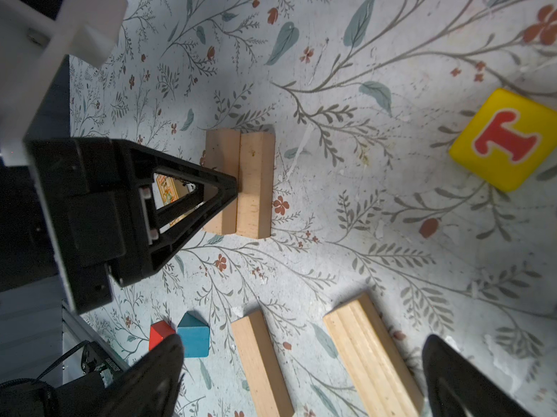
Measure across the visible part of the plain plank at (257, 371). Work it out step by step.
Actual span ~ 2.8 cm
Opposite edges: (245, 375), (279, 365)
Apparent span = sqrt((279 - 245)**2 + (375 - 365)**2) = 35 px
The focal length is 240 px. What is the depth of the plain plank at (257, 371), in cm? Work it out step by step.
Distance = focal length * actual span / apparent span = 240 * 2.8 / 35 = 19.2 cm
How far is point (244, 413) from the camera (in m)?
0.21
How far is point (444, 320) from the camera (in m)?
0.13
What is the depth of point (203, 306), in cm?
24.4
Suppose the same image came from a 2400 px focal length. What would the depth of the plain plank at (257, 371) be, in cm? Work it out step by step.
Distance = focal length * actual span / apparent span = 2400 * 2.8 / 35 = 192.0 cm
